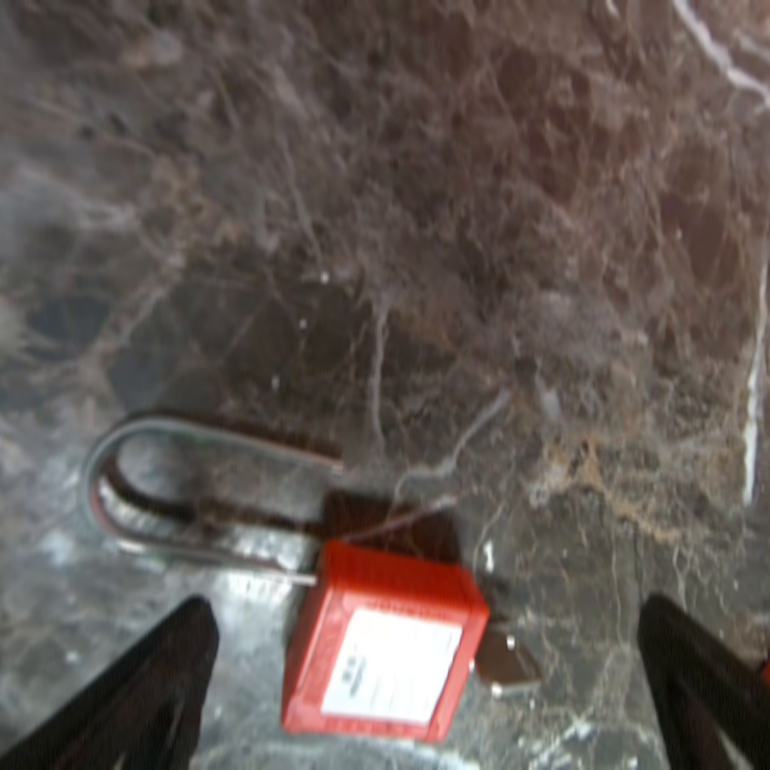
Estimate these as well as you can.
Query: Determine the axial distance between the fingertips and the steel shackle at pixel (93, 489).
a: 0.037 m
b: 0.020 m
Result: b
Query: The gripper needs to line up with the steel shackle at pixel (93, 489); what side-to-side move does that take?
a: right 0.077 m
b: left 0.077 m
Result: b
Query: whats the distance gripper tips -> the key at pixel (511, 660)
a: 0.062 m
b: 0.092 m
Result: a
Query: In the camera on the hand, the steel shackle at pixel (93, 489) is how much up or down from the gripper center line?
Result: Up 0.018 m
